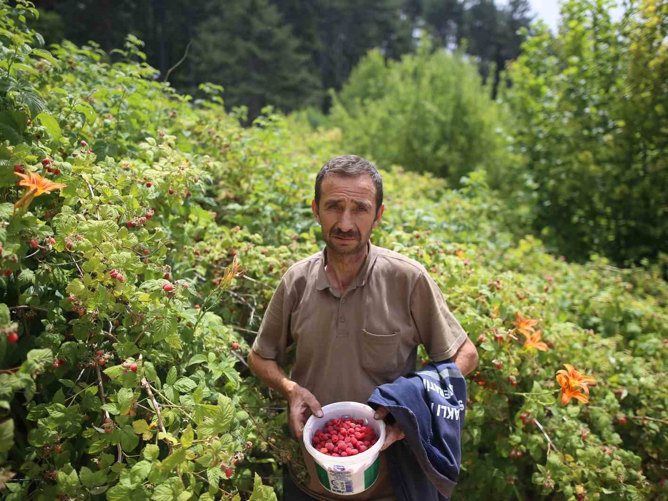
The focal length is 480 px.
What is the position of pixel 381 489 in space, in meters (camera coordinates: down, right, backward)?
(0.98, 0.20, -1.98)

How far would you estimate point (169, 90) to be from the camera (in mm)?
3724

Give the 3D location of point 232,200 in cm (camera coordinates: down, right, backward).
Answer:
(-34, -69, -334)

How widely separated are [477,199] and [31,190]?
155 inches

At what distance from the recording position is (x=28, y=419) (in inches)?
67.6

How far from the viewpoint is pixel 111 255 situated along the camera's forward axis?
65.0 inches

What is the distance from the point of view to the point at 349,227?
6.39 ft

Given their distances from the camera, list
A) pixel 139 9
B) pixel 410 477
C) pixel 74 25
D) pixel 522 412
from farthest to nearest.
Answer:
pixel 139 9, pixel 74 25, pixel 522 412, pixel 410 477

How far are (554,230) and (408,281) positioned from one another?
5485 millimetres

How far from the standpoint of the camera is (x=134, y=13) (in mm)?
24346

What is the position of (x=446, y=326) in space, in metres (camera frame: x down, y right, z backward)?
(0.32, 0.47, -2.00)

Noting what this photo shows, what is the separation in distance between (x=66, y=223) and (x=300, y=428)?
1112mm

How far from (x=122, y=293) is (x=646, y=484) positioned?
2565 mm

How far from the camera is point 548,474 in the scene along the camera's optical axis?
2273 millimetres

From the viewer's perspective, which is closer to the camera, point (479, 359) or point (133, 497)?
point (133, 497)

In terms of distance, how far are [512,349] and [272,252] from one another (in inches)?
55.1

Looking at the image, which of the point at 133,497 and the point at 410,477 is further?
the point at 410,477

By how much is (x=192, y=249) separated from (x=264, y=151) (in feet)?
4.95

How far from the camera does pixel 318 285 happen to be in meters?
2.04

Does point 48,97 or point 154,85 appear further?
point 154,85

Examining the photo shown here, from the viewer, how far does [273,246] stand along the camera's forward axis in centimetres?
302

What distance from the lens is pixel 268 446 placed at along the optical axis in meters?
2.10

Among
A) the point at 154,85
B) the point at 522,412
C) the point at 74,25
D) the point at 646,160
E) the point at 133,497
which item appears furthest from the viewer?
the point at 74,25
